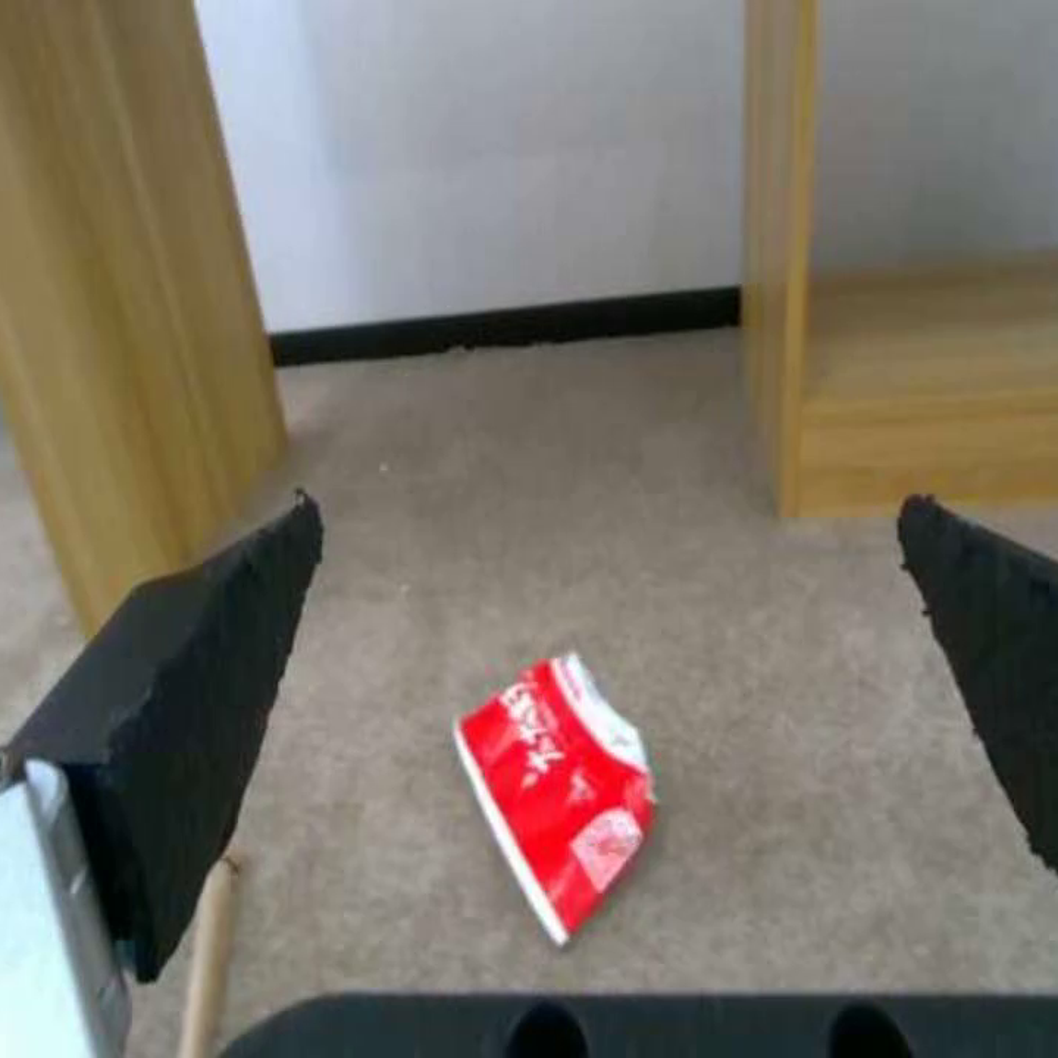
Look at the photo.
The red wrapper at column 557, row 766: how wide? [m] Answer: 0.097m
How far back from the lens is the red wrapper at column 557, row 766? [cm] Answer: 44.2cm
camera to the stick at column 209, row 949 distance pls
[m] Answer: 0.409m
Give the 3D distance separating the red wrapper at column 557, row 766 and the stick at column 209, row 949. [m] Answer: 0.216m
